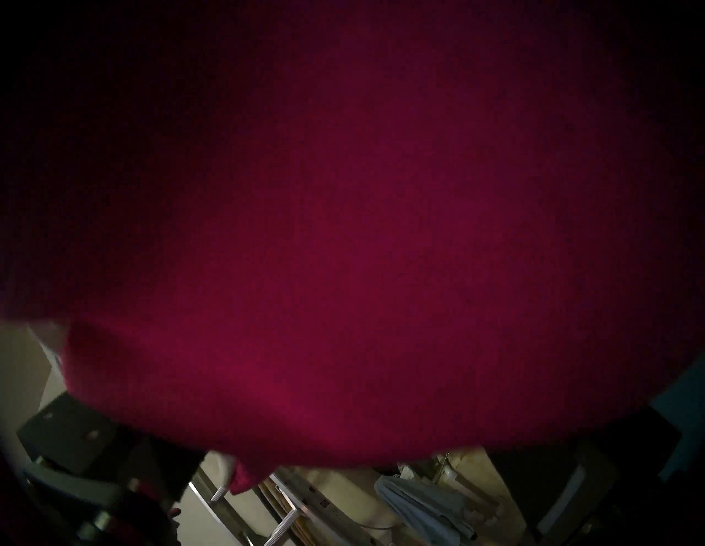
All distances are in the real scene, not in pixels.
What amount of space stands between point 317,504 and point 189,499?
84.7cm

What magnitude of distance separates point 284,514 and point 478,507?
93.3 cm

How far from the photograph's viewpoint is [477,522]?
3.359 ft

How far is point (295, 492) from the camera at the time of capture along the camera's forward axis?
87.3 centimetres

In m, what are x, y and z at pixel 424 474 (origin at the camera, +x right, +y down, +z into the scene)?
(0.366, 1.002, 1.200)

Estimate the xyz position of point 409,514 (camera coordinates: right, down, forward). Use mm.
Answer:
(217, 892, 843)

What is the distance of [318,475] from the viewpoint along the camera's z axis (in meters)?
1.178

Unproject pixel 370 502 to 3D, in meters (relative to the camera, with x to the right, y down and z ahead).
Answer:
(0.090, 1.066, 1.095)

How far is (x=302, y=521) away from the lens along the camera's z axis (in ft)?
3.320

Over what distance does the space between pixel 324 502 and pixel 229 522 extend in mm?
441

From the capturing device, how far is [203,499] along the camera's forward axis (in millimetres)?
933

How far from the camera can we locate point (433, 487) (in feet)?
3.119

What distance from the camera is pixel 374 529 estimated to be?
1019 mm

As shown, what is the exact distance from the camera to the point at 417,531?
81.1 cm

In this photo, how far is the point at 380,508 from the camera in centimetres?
107.3
